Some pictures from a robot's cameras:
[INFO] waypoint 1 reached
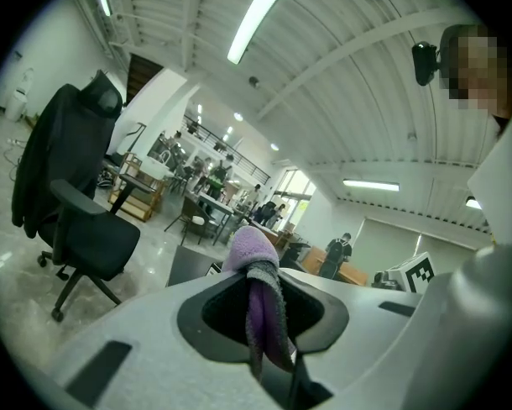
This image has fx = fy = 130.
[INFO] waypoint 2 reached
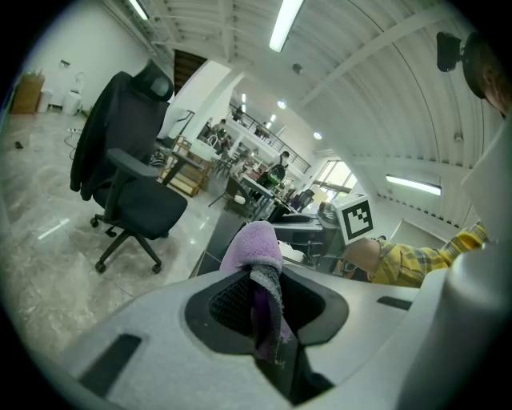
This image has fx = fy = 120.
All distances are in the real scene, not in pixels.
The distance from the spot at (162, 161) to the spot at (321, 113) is three hundred fifty-two centimetres.
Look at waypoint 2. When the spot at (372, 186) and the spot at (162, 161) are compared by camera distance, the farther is the spot at (372, 186).
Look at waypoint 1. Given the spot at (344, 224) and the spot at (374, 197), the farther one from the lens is the spot at (344, 224).
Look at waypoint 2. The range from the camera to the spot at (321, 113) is two hundred twelve centimetres.
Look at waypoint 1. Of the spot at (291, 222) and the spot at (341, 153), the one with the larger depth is the spot at (291, 222).
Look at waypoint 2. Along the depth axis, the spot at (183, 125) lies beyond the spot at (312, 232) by two hundred thirteen centimetres.
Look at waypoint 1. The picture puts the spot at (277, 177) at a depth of five hundred seventy-nine centimetres.
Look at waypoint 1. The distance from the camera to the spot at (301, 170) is three hundred forty centimetres.
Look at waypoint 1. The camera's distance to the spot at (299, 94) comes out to one hundred sixty-two centimetres.
